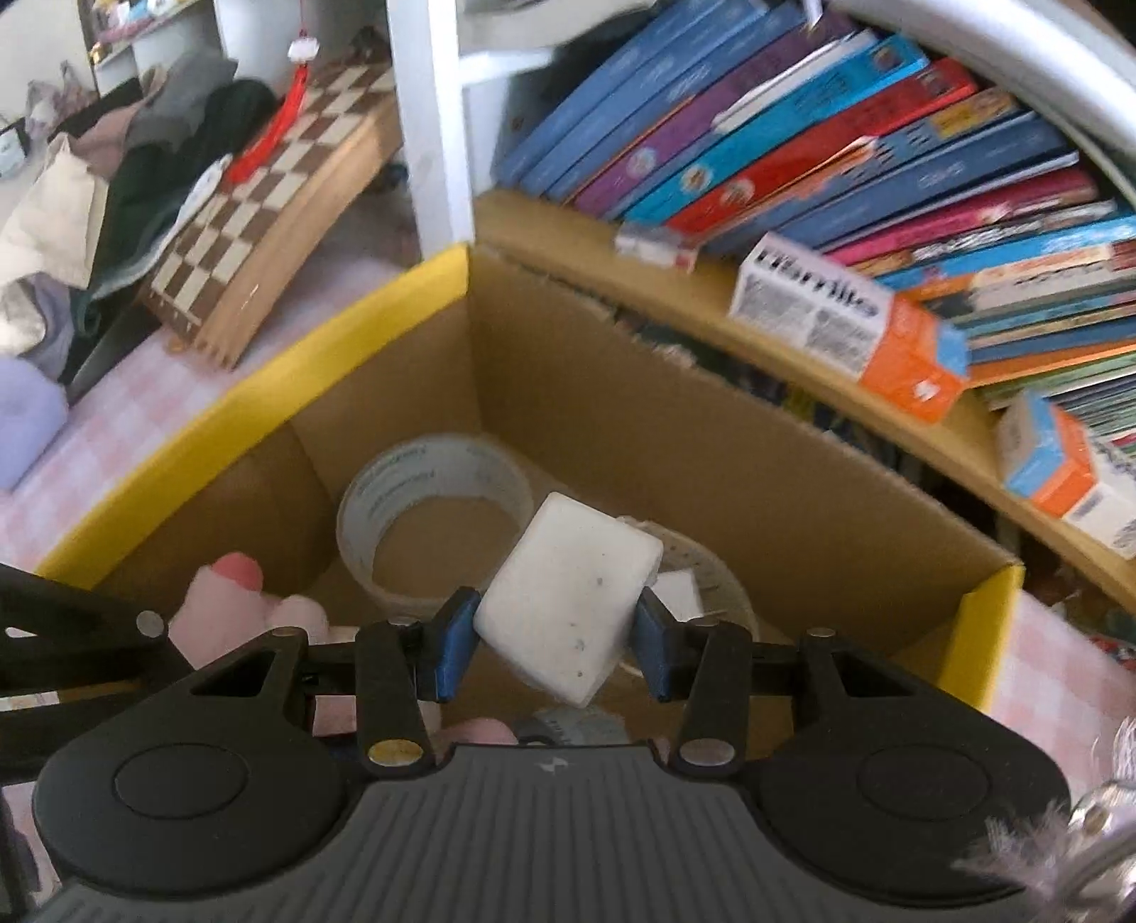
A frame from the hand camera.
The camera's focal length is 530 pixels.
Side to side, the width of the white block eraser at 558,607 is about 0.037m.
Between the white block eraser at 558,607 and the tape roll at 432,466, the object deeper in the scene is the tape roll.
From the white block eraser at 558,607 to the chessboard at 238,254 it is 0.328m.
The camera sees the chessboard at 238,254 at a depth of 0.296m.
